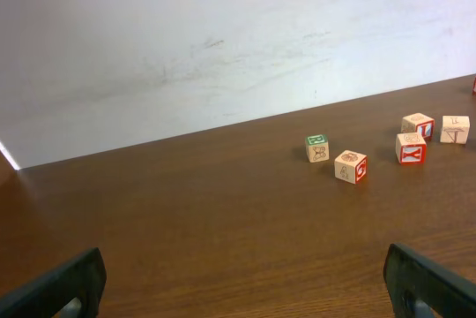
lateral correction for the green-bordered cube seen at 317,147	Right 105 mm.
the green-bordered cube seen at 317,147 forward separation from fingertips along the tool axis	319 mm.
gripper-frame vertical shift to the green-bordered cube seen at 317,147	Down 99 mm.
